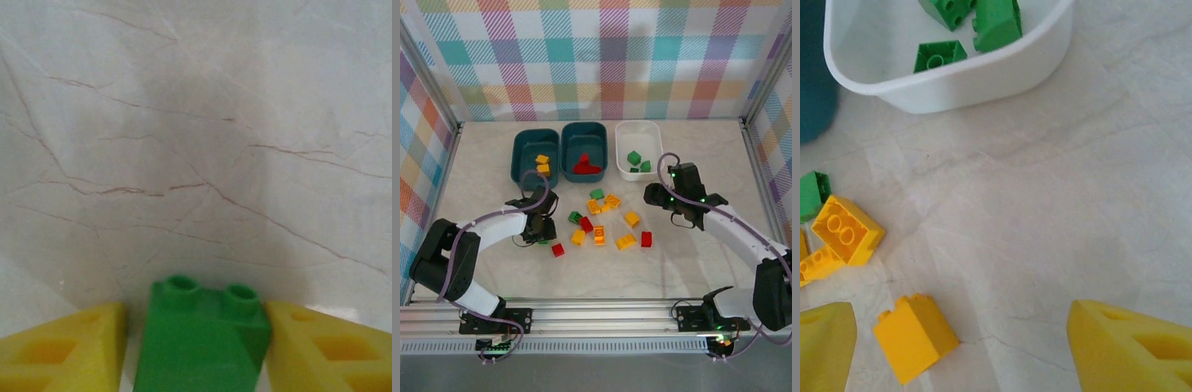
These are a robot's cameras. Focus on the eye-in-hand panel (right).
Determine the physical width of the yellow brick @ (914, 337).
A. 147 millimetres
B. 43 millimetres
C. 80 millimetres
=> B
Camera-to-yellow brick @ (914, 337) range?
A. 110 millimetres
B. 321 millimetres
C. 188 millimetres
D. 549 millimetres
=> C
